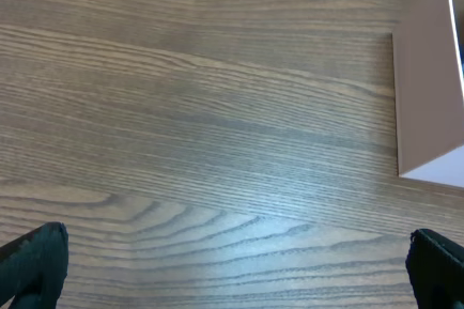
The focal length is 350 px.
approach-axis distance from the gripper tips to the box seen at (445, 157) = 17.4cm
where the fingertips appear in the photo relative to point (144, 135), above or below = below
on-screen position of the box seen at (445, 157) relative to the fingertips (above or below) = above
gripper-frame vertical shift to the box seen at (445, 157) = down by 8.5cm
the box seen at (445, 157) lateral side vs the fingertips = right
